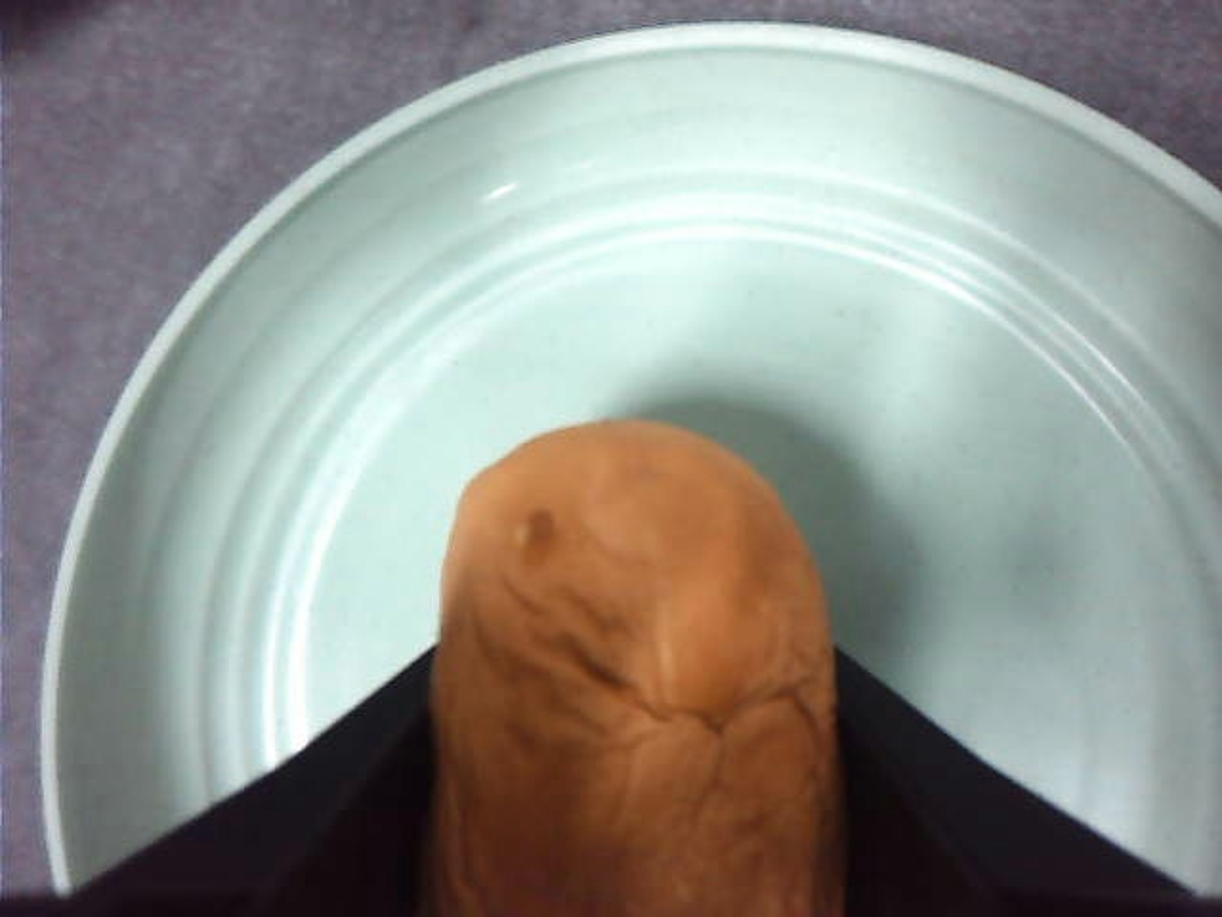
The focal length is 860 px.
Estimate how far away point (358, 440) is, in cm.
14.7
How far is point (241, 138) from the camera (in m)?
0.167
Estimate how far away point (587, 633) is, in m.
0.084
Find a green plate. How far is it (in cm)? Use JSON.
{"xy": [867, 258], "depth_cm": 13.0}
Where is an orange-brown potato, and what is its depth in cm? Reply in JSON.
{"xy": [634, 686], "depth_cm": 8.1}
